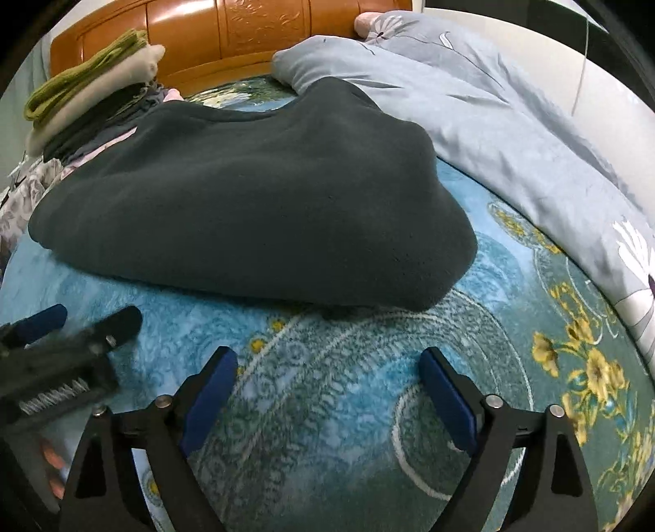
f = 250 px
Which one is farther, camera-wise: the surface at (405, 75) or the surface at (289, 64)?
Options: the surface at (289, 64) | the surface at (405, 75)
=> the surface at (289, 64)
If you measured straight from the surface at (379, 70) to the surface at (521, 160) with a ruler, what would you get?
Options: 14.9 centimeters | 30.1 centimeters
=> 30.1 centimeters
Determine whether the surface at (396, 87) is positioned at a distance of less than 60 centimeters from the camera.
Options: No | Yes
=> Yes
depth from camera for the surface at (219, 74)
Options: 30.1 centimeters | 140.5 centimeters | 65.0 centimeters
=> 65.0 centimeters
